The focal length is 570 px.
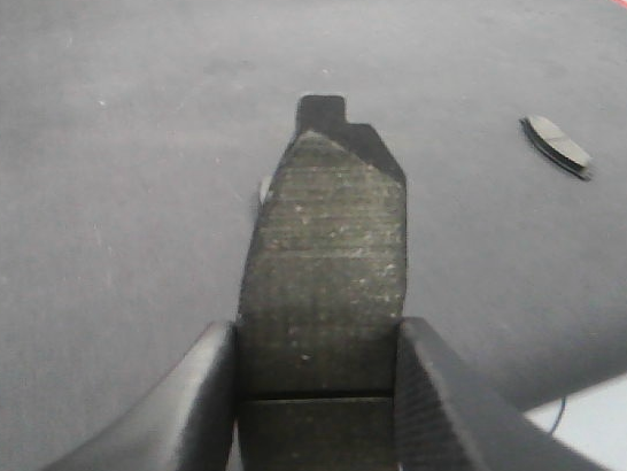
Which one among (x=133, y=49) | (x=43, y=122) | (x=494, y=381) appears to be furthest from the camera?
(x=133, y=49)

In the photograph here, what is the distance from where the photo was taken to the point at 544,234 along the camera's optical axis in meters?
0.532

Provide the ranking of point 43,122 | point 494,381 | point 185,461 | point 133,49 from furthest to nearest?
point 133,49
point 43,122
point 494,381
point 185,461

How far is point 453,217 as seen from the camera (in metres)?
0.540

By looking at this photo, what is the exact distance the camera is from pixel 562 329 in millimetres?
456

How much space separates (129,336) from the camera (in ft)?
1.380

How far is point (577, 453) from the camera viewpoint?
7.4cm

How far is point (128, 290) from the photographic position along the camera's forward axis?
1.478 ft

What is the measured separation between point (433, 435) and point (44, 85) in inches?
27.22

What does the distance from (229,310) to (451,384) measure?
0.367m

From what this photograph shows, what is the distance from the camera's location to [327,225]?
11.2 centimetres

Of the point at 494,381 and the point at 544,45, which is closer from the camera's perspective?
the point at 494,381

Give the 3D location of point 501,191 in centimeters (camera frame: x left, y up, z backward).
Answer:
(-19.1, 4.5, -57.3)

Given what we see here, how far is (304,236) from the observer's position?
0.112 m

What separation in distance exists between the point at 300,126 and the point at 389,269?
0.116ft

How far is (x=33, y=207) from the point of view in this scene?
50.9 centimetres

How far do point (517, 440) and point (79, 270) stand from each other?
442 mm

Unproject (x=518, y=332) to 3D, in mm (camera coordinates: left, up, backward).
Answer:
(-162, -76, -449)

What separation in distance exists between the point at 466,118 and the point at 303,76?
212 millimetres

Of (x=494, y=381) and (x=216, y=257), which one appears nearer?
(x=494, y=381)

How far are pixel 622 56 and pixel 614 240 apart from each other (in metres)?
0.434

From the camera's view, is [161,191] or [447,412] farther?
[161,191]

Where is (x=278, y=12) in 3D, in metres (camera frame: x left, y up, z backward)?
(0.054, 0.345, -0.863)
